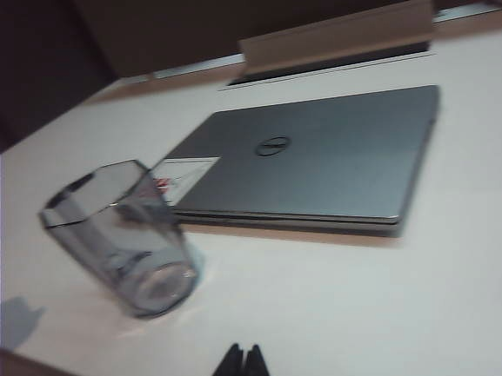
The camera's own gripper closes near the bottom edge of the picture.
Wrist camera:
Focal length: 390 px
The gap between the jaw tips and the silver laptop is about 0.290 m.
